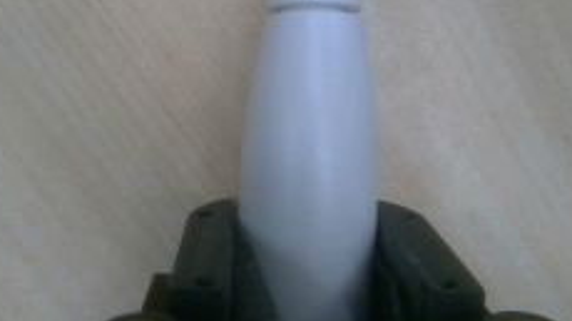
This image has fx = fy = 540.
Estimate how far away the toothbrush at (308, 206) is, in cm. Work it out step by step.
Actual size: about 2.2 cm
Opposite edges: (239, 205), (376, 207)
Apparent size = sqrt((376 - 239)^2 + (207 - 205)^2) = 137 px
Distance = focal length * actual size / apparent size = 540 * 2.2 / 137 = 8.7 cm
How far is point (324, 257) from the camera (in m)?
0.08
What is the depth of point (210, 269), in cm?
7.6
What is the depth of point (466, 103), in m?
0.11
